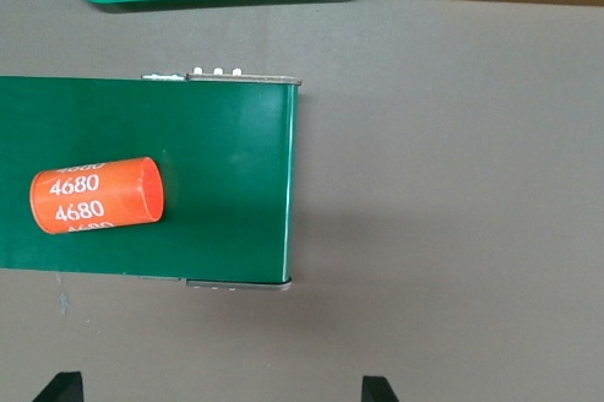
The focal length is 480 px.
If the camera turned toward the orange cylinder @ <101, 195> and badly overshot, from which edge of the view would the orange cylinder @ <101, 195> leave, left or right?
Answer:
right
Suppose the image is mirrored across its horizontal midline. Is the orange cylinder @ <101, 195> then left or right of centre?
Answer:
left
